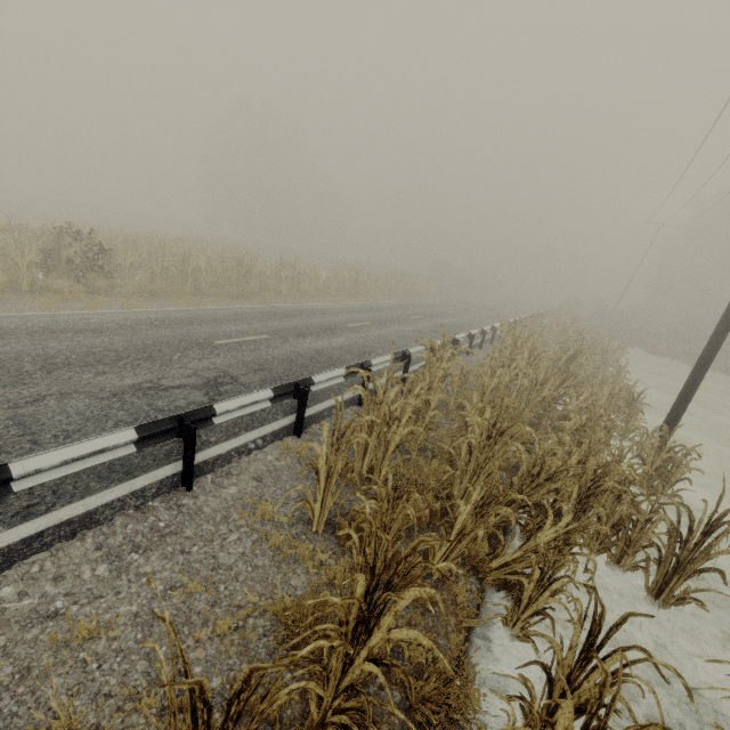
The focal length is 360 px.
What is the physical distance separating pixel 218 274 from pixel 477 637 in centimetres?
1760

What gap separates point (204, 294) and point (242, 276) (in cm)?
209

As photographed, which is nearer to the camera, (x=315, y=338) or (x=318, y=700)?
(x=318, y=700)

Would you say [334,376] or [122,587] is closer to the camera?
[122,587]

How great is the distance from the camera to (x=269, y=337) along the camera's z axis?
10414mm

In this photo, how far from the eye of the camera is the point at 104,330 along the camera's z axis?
27.4 feet

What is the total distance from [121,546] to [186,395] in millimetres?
3054

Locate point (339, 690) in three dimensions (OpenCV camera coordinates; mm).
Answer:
(-167, 2117, 2373)

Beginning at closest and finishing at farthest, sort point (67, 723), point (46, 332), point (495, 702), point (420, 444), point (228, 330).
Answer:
point (67, 723) → point (495, 702) → point (420, 444) → point (46, 332) → point (228, 330)

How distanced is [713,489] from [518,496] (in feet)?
30.3

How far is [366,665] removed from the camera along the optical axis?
6.91ft

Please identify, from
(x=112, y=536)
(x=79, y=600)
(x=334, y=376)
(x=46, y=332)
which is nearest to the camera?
(x=79, y=600)

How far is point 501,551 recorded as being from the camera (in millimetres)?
4367

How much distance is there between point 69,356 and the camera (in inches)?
262

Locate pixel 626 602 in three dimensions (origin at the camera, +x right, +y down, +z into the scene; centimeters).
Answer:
(356, 323, 496)

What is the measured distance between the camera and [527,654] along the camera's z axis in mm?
3939

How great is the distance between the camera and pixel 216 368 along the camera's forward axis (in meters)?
7.53

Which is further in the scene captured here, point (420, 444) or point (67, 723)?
point (420, 444)

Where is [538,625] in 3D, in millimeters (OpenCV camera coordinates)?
(2055, 3079, 4312)

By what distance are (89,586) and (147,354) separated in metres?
5.23

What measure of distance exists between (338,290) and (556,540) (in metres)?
21.6

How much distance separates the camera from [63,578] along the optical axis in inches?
125

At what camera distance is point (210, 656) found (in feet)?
9.43
